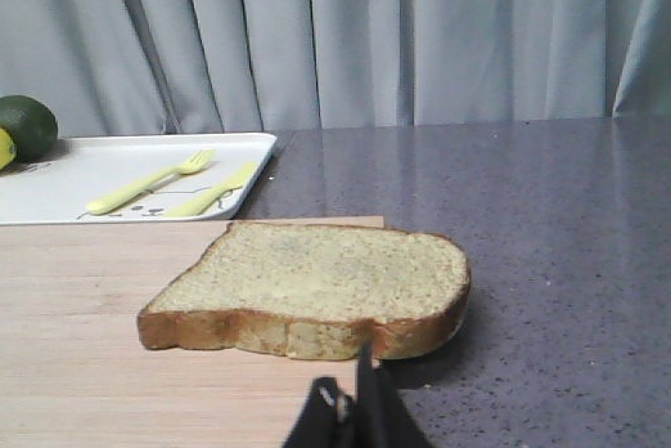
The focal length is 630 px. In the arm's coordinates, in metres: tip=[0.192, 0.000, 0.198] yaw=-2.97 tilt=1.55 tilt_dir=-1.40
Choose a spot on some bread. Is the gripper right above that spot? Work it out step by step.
Bread: at (320, 285)
Spot straight below the gripper: below the picture
Error right in the picture ≈ -0.018 m
Error up in the picture ≈ 0.175 m
Picture right, in the arm's axes = (cos(yaw), sin(yaw)) = (cos(-2.97), sin(-2.97)) = (-0.985, -0.171)
Picture up, in the arm's axes = (-sin(yaw), cos(yaw)) = (0.171, -0.985)
Move = error right * picture right + error up * picture up = -0.018 * (-0.985, -0.171) + 0.175 * (0.171, -0.985) = (0.048, -0.169) m
Target = tip + move = (0.192, 0.000) + (0.048, -0.169) = (0.240, -0.169) m
Distance to move = sqrt(0.048^2 + (-0.169)^2) = 0.176 m
Lined up (within 0.02 m)? 0.176 >= 0.02, so no
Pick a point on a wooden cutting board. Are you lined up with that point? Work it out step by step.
Wooden cutting board: at (50, 343)
Spot straight below the gripper: below the picture
Error right in the picture ≈ -0.146 m
Error up in the picture ≈ 0.162 m
Picture right, in the arm's axes = (cos(yaw), sin(yaw)) = (cos(-2.97), sin(-2.97)) = (-0.985, -0.171)
Picture up, in the arm's axes = (-sin(yaw), cos(yaw)) = (0.171, -0.985)
Move = error right * picture right + error up * picture up = -0.146 * (-0.985, -0.171) + 0.162 * (0.171, -0.985) = (0.172, -0.135) m
Target = tip + move = (0.192, 0.000) + (0.172, -0.135) = (0.364, -0.135) m
Distance to move = sqrt(0.172^2 + (-0.135)^2) = 0.219 m
Lined up (within 0.02 m)? 0.219 >= 0.02, so no
